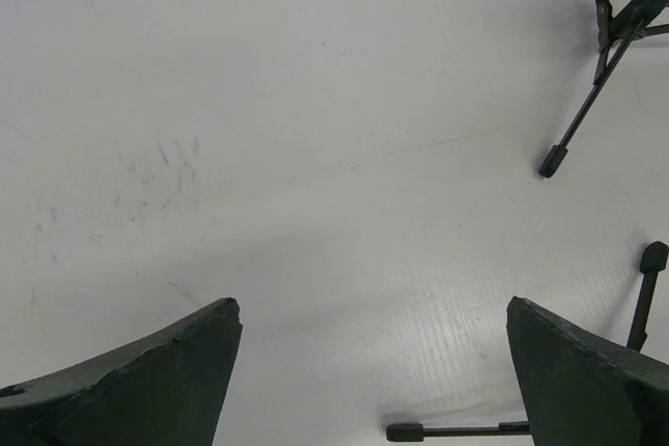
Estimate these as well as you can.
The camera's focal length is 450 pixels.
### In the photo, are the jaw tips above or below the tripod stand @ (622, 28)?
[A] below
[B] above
[A] below

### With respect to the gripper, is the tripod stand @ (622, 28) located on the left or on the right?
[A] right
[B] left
[A] right

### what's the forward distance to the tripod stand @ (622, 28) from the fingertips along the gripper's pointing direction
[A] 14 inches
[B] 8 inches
[B] 8 inches

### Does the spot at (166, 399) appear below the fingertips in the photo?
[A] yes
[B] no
[A] yes

